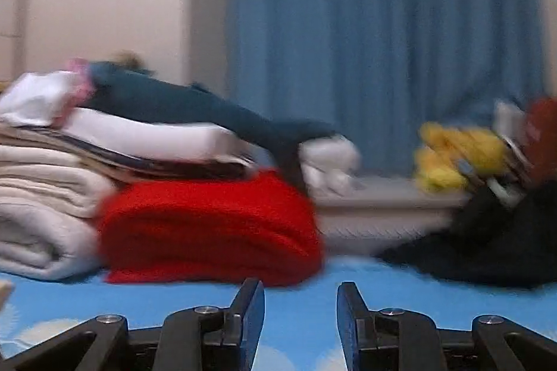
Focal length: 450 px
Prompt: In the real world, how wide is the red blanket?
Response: About 0.26m.

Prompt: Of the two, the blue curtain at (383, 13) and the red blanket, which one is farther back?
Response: The blue curtain.

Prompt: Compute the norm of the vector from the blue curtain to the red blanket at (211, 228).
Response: About 1.57m.

